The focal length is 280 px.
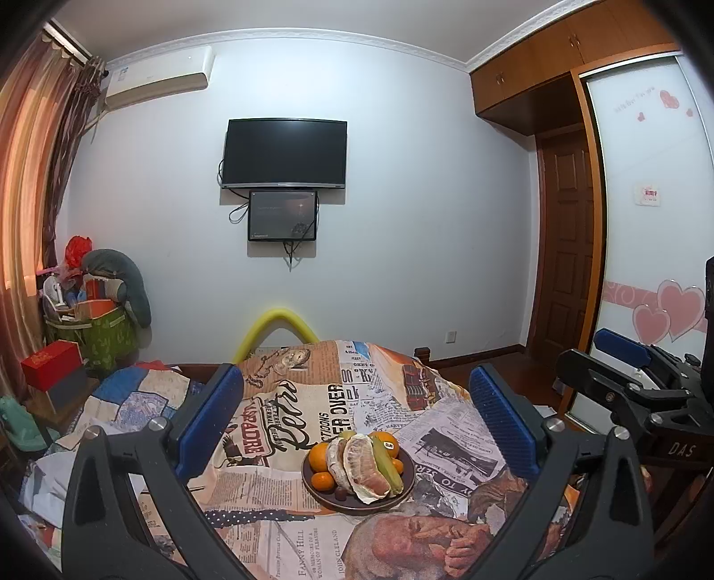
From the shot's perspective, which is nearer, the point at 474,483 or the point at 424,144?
the point at 474,483

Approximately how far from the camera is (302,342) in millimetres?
1699

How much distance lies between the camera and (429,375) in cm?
83.0

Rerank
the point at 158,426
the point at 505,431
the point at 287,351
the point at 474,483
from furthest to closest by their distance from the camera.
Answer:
the point at 287,351
the point at 474,483
the point at 505,431
the point at 158,426

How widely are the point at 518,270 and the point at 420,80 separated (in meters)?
1.771

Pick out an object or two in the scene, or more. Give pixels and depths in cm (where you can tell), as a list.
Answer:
- cloth (285,504): 30.6 cm
- yellow-green banana (387,466): 36.2 cm
- sticker (386,442): 42.5 cm
- red box (51,364)
- yellow foam tube (278,315): 160.3 cm
- TV (285,154): 141.6 cm

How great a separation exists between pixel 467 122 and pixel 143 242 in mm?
2466

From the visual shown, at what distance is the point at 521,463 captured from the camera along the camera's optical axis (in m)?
0.077

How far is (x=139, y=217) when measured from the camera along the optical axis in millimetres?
1285

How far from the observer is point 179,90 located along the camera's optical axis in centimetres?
117.6

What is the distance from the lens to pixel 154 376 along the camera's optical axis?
2.742ft

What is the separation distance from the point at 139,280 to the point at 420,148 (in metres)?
2.021

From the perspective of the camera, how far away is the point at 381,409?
0.623 m

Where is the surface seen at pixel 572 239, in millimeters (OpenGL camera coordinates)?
(1688, 378, -1652)

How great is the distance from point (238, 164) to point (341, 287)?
979 millimetres

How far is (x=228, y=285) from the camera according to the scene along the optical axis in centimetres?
152.8

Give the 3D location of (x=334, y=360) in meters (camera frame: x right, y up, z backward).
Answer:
(-0.073, -0.226, -0.834)

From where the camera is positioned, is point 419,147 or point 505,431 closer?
point 505,431
